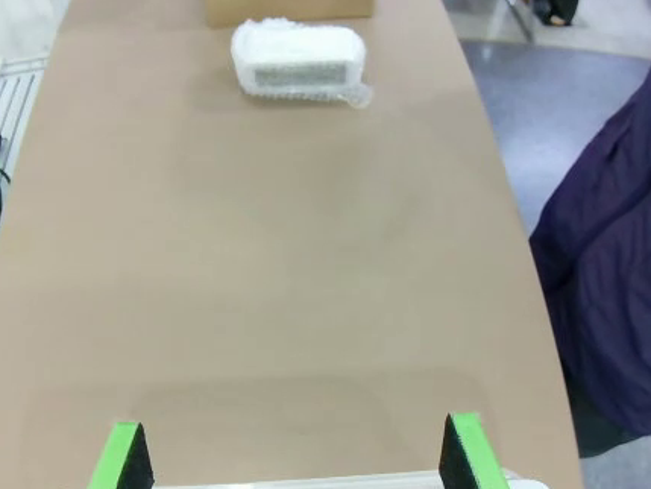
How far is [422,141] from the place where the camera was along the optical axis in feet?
2.13

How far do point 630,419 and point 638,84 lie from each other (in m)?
2.04

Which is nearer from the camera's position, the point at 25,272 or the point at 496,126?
the point at 25,272

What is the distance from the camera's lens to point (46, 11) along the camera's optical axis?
168.8 cm

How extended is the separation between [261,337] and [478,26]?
7.042ft

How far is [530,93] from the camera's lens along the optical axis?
6.672 feet

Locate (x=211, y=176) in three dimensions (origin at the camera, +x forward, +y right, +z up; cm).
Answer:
(61.0, -12.7, 7.7)

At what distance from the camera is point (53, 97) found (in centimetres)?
67.6

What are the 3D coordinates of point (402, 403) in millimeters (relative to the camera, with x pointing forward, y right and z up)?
(488, 72, -144)

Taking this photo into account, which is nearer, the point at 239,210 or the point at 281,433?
the point at 281,433

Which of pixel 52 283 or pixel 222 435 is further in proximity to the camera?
pixel 52 283

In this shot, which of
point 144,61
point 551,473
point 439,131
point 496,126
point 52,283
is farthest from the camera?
point 496,126

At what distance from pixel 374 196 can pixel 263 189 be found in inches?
4.79

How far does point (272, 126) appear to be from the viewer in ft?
2.14

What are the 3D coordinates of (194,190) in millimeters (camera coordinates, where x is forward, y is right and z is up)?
(600, -144, 60)

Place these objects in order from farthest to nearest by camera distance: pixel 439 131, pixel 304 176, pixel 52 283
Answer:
pixel 439 131 > pixel 304 176 > pixel 52 283

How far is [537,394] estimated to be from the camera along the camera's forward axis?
496 millimetres

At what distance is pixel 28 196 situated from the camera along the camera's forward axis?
1.939ft

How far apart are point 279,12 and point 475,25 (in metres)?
1.78

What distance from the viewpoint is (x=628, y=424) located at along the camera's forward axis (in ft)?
2.13

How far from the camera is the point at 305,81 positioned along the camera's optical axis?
646 millimetres

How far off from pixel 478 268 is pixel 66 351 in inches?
16.87

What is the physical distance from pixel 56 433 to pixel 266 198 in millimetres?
326
